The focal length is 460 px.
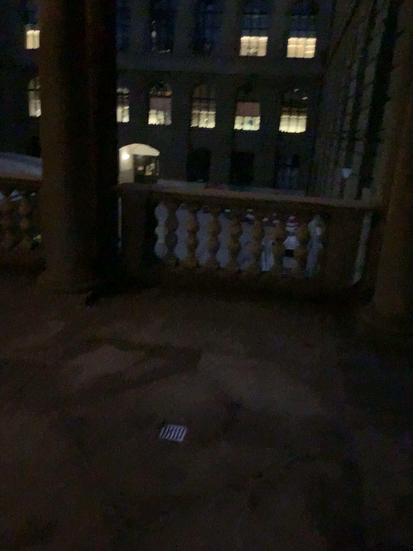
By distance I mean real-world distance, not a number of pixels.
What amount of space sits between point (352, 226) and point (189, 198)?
1.59 m

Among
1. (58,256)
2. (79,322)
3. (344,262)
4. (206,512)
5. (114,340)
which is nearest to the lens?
(206,512)

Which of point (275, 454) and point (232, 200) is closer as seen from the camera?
point (275, 454)

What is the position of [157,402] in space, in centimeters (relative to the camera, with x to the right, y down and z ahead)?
(-29, 80, 276)

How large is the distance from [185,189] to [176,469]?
2.88 metres

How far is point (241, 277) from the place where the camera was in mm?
4688

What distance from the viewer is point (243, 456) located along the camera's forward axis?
2.32 metres

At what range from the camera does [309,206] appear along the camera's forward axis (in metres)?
4.32

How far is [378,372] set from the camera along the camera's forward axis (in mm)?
3234

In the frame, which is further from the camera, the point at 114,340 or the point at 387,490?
the point at 114,340

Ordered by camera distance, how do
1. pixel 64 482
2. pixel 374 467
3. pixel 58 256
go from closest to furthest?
pixel 64 482 < pixel 374 467 < pixel 58 256

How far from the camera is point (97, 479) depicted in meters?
2.11

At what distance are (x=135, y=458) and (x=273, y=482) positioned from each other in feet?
2.23

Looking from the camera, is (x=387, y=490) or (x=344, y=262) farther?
(x=344, y=262)

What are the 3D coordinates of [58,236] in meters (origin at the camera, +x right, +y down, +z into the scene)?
(-1.31, -0.29, 4.04)

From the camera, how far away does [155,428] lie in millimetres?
2502

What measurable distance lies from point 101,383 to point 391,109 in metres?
3.34

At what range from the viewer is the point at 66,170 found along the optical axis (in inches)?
155

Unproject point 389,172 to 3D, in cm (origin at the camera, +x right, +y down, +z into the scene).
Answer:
(166, -88, 411)

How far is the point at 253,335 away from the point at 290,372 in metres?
0.60

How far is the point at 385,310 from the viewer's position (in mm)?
3734

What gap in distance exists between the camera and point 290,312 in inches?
166

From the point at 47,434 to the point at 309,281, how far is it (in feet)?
9.66
